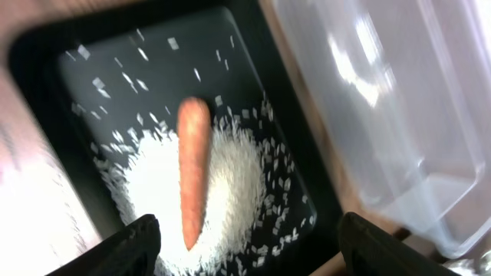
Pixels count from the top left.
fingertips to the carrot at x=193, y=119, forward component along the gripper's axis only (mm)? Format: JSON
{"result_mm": 118}
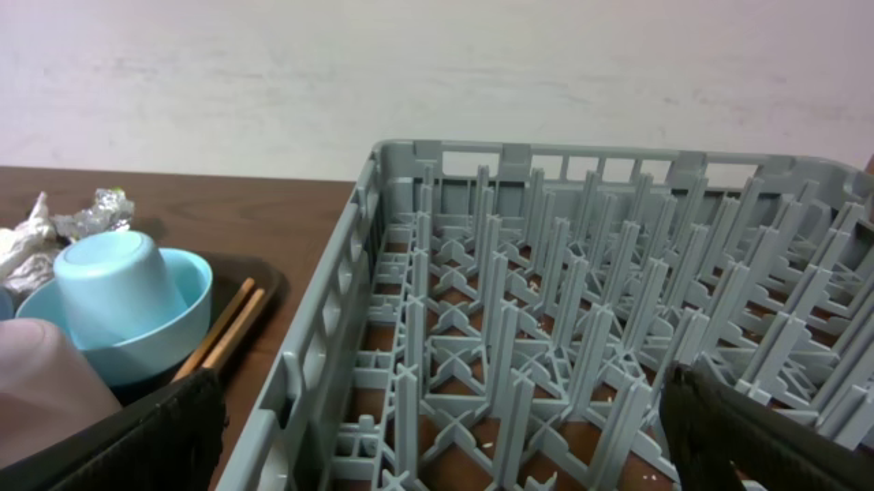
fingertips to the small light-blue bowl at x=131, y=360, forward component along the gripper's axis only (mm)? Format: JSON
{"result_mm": 150}
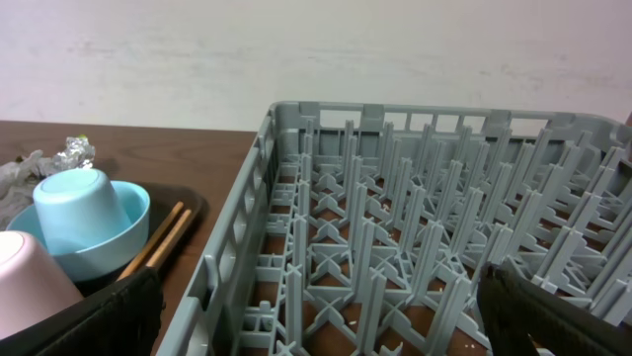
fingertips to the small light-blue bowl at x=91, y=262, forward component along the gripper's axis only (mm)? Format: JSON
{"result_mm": 149}
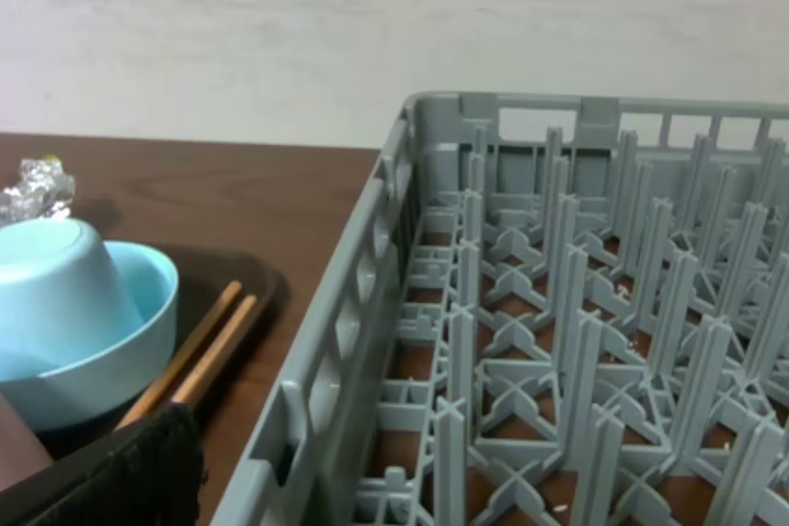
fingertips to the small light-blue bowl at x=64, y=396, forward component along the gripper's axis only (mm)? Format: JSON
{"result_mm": 148}
